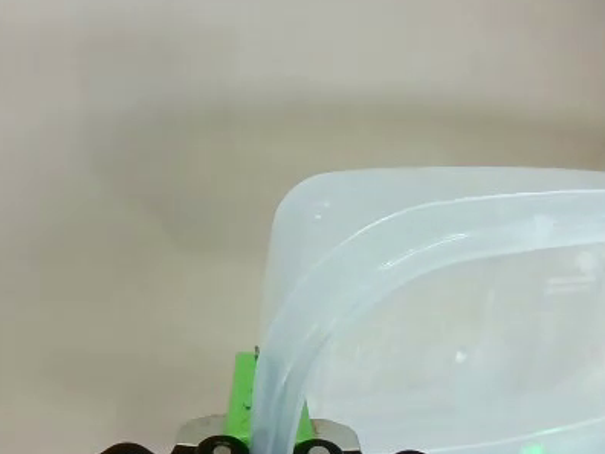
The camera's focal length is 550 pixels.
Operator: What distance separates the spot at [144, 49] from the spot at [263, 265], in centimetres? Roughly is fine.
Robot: Approximately 15 cm.
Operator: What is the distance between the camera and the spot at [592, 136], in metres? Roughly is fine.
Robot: It's 0.38 m away.
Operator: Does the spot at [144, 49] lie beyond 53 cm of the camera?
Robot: No
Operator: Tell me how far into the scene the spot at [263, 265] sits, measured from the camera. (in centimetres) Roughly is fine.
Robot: Around 34 cm.
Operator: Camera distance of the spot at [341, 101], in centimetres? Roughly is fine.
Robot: 32 cm or so.
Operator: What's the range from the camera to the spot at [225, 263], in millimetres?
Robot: Around 334 mm.
